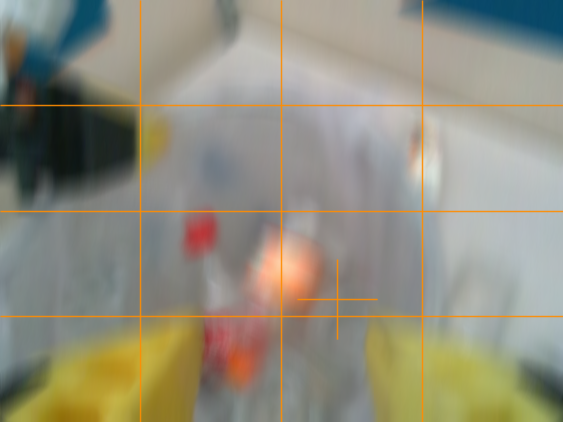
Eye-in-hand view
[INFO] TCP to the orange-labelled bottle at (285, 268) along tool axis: 14.8 cm
